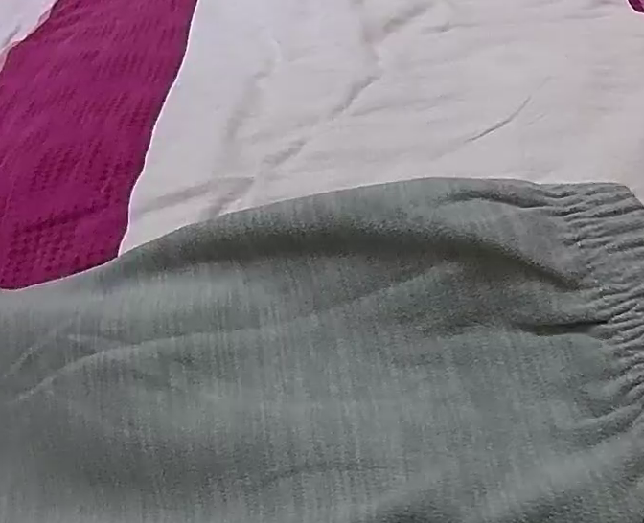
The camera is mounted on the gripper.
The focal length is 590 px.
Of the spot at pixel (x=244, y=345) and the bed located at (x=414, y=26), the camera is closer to the spot at pixel (x=244, y=345).
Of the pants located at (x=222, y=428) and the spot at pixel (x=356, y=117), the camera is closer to the pants located at (x=222, y=428).
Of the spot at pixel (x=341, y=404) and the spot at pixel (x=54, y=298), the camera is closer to the spot at pixel (x=341, y=404).
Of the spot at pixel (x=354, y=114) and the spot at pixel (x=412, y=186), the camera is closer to the spot at pixel (x=412, y=186).
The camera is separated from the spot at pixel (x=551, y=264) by 14.1 cm.
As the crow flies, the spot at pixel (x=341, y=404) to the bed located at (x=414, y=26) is 24.3 cm.
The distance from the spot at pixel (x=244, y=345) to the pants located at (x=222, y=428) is 2.6 cm.
